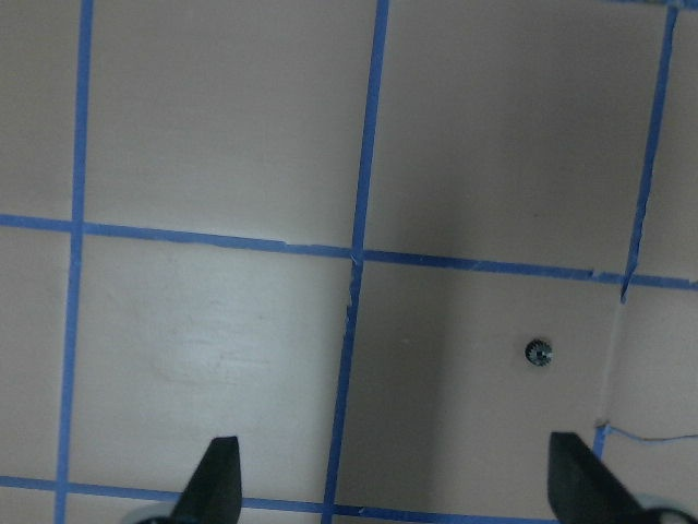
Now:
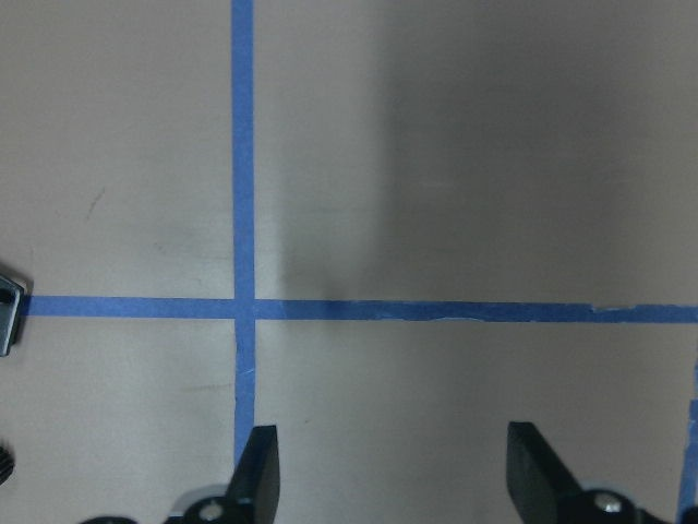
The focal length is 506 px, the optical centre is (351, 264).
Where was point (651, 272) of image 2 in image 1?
[259, 186]
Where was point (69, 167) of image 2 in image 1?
out of view
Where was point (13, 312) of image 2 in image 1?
out of view
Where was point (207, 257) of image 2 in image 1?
out of view
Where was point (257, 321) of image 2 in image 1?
out of view
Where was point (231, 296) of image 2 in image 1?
out of view
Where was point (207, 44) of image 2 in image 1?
out of view
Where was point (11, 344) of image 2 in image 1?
out of view
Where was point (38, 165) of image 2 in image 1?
out of view
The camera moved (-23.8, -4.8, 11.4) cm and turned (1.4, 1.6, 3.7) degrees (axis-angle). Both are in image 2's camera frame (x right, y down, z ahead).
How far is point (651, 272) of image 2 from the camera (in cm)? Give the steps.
Match in image 1: (259, 186)
Lens distortion: small
Corrected for the turn = (259, 186) rotated by (-1.4, -1.6, -3.7) degrees = (240, 205)
Shift in x = 240 - 651 = -411 px
Pixels from centre = 240 - 351 = -111 px
Depth = (focal length · move right - pixels from centre · move ahead) / shift = (506 · (-23.8) - (-111) · 11.4) / (-411) = (-12042.8 - (-1265.4)) / (-411) = -10777.4 / (-411) = 26.2 cm
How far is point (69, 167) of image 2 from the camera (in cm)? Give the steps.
Match in image 1: out of view, so can't triangulate
Estimated depth ≈ 23.7 cm
